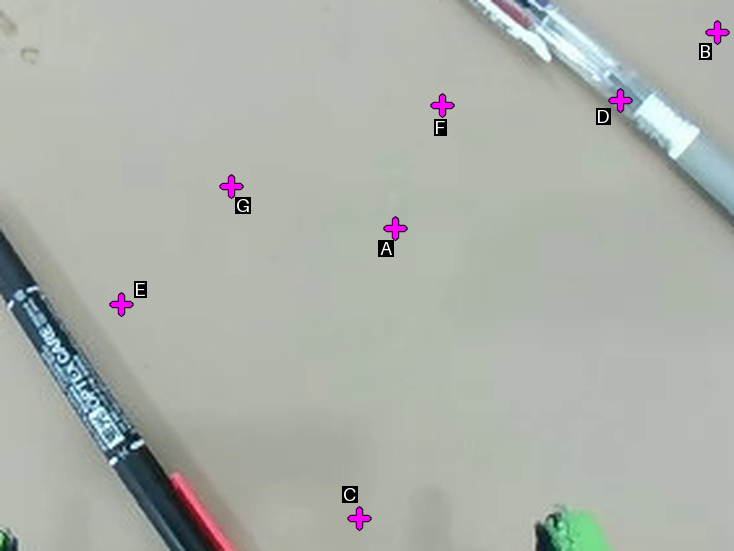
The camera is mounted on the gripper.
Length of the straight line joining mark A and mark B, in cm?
11.1
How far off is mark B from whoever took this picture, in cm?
25.7
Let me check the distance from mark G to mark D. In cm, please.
10.9
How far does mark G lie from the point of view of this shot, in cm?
25.5
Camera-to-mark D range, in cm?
25.0
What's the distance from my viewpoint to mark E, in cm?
25.1
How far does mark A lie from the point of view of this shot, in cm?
25.2
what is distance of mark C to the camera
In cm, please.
24.2
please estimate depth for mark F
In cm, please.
25.6
